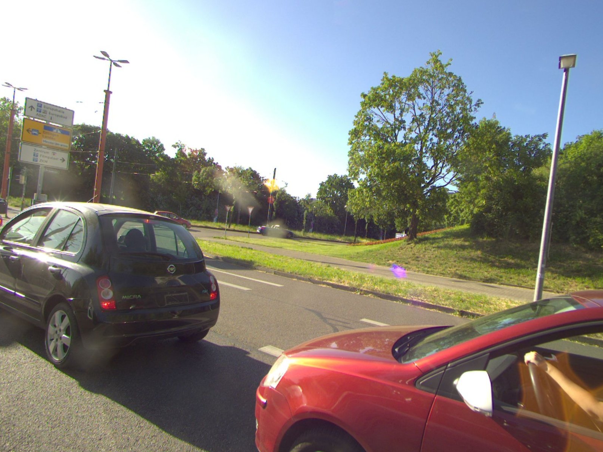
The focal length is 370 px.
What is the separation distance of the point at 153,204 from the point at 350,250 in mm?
53629

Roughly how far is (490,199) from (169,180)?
63271 mm

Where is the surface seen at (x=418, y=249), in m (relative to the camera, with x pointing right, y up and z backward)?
(7.04, -1.38, -21.98)

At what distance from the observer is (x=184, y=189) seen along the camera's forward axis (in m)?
76.6

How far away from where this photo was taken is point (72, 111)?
21.6m

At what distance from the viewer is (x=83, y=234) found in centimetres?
427

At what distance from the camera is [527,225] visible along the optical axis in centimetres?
1920

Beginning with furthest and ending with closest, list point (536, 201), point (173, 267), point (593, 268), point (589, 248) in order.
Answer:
1. point (536, 201)
2. point (589, 248)
3. point (593, 268)
4. point (173, 267)

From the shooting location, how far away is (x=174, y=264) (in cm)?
400

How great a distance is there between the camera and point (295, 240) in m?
41.8

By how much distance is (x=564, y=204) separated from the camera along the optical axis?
18498 millimetres

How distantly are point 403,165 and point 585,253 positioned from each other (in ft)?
31.0

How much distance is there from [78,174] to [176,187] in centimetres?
1636

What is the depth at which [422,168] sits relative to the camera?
19198mm

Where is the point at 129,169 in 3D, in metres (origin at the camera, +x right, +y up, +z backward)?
(-29.32, 9.19, -65.18)

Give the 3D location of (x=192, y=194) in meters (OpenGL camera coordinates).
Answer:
(-21.86, 6.04, -75.88)

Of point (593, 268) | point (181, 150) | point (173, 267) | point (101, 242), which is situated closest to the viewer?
point (101, 242)

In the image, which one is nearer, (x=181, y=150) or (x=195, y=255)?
(x=195, y=255)

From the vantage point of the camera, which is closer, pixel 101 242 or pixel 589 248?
pixel 101 242

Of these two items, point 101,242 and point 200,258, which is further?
point 200,258

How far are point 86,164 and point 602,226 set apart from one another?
71.0 metres

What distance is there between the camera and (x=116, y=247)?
3718 millimetres

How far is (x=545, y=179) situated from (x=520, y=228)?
9.47 ft
